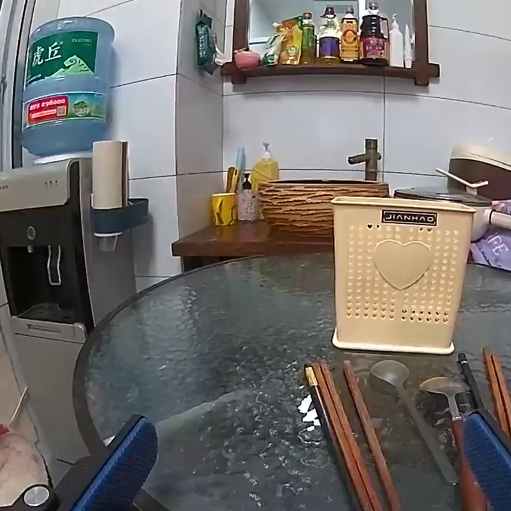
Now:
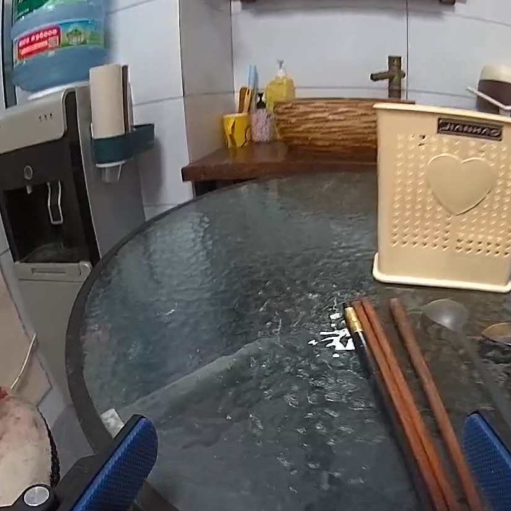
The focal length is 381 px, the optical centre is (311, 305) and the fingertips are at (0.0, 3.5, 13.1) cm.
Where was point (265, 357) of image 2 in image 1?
[238, 403]
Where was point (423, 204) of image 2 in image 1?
[372, 282]
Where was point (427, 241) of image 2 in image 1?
[377, 313]
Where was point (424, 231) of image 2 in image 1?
[374, 305]
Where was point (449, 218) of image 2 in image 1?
[394, 293]
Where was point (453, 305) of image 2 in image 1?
[396, 365]
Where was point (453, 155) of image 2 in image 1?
[395, 240]
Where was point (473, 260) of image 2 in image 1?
[416, 327]
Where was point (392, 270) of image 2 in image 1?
[348, 338]
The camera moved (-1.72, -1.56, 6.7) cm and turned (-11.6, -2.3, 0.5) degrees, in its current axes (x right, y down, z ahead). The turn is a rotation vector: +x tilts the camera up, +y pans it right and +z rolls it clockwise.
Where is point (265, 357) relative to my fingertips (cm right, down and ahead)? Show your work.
Match in image 1: (238, 403)
Lens distortion: too large to triangulate
Depth ≈ 25.9 cm
Right of the camera = (x - centre x) × depth / focal length = (265 - 311) × 25.9 / 381 = -3.1 cm
Down from the camera = (y - centre y) × depth / focal length = (357 - 305) × 25.9 / 381 = 3.5 cm
From the fingertips = (right, down, depth) - fingertips = (-3.1, 3.5, 25.9) - (0.0, 3.5, 13.1) = (-3.1, 0.0, 12.8) cm
Between the fingers? no
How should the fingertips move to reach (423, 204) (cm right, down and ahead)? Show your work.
Match in image 1: (372, 282)
Lens distortion: too large to triangulate
Depth ≈ 29.9 cm
Right of the camera ≈ 9.3 cm
Down from the camera ≈ -8.4 cm
From the fingertips = (right, down, depth) - fingertips = (9.3, -8.4, 29.9) - (0.0, 3.5, 13.1) = (9.3, -11.9, 16.8) cm
Between the fingers? no
